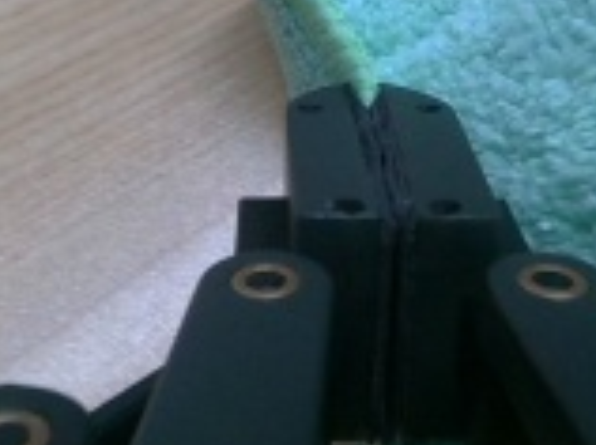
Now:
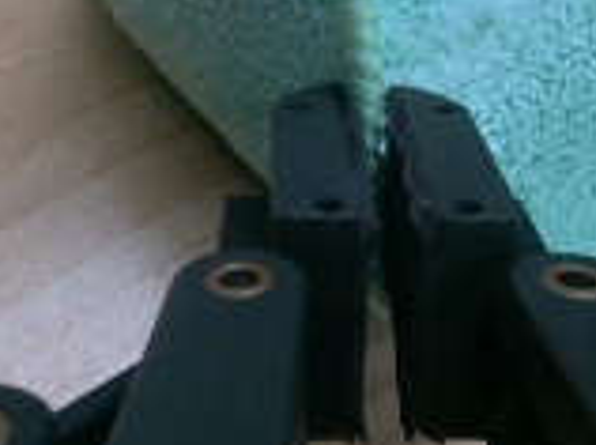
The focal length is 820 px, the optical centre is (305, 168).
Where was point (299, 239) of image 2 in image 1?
on the gripper
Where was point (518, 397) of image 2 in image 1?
on the gripper
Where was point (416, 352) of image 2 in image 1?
on the gripper
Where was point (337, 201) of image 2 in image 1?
on the gripper
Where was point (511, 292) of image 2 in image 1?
on the gripper
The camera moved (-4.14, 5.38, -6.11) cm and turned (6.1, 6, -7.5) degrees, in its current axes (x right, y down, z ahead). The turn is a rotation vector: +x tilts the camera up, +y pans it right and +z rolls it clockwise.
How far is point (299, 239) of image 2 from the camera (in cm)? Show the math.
In image 1: it moves with the camera, so can't triangulate
Estimated depth ≈ 8.2 cm
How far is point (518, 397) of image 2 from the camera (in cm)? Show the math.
In image 1: it moves with the camera, so can't triangulate
Estimated depth ≈ 7.6 cm
